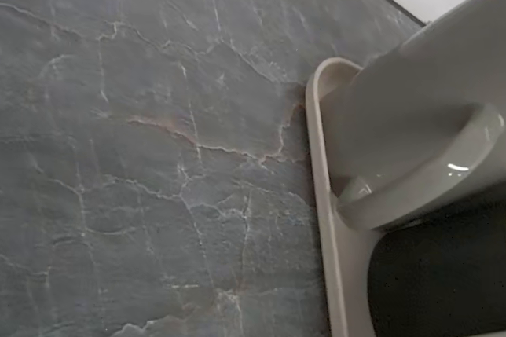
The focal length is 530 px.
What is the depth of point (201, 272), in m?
0.20
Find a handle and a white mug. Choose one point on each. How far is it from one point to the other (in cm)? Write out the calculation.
Handle: at (370, 207), depth ≈ 24.6 cm
White mug: at (485, 99), depth ≈ 21.5 cm
Offset across the image ≈ 5.9 cm
Depth offset = 24.6 − 21.5 = 3.1 cm
Straight-line distance = √(offset across the image² + depth offset²) = √(5.9² + 3.1²) = 6.7 cm
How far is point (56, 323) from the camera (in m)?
0.16
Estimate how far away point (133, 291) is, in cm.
18.3
